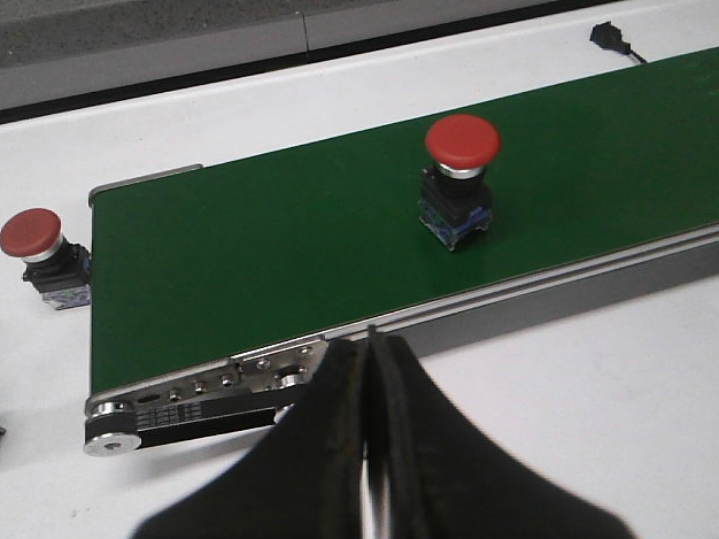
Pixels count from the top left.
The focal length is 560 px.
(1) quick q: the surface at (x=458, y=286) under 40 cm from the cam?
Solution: Yes
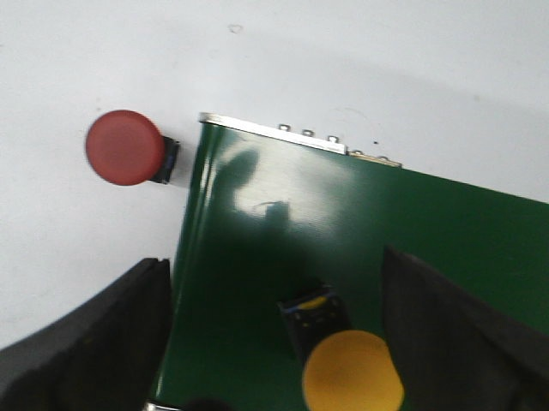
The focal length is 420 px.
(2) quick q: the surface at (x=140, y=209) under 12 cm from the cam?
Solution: No
